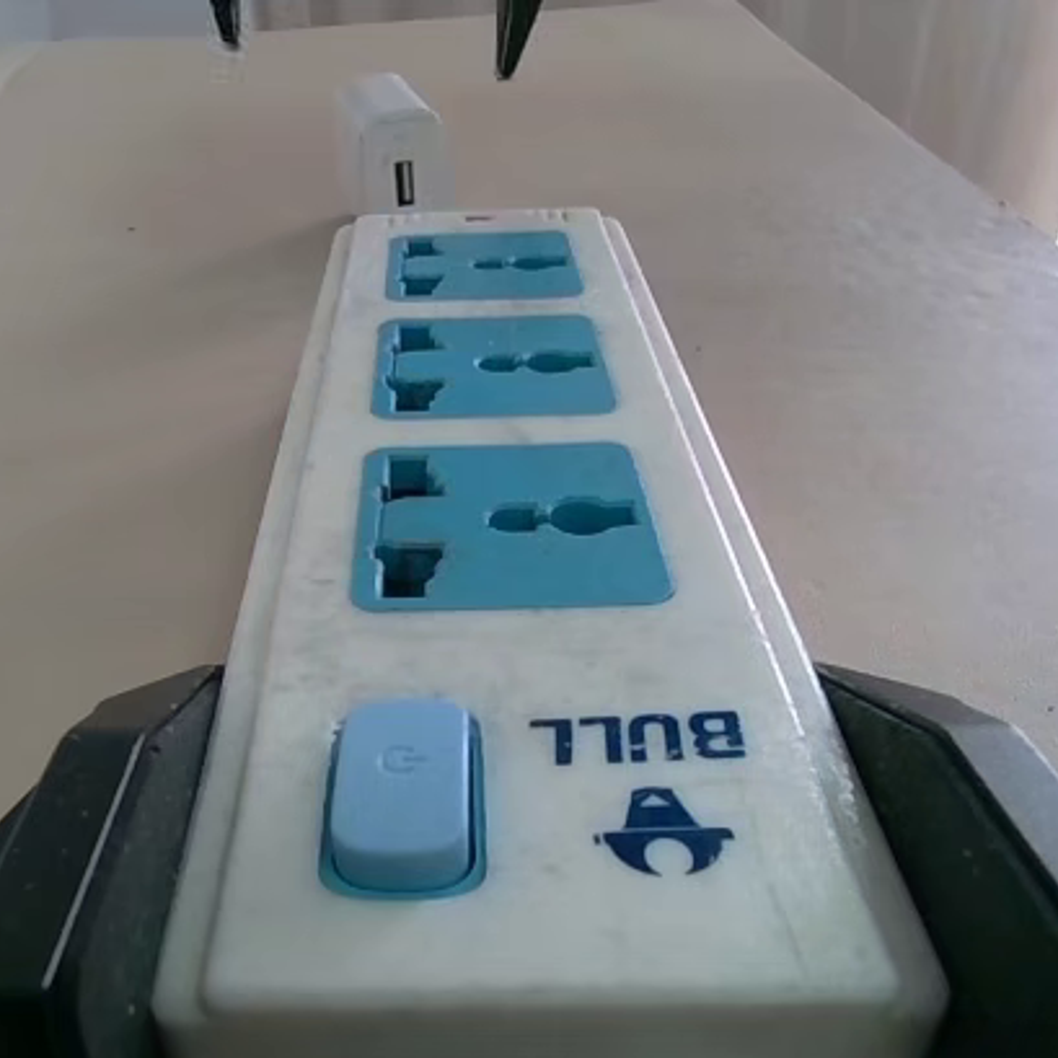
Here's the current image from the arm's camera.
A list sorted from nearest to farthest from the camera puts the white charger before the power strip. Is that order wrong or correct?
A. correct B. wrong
B. wrong
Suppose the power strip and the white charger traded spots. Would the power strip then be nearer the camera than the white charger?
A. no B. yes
A. no
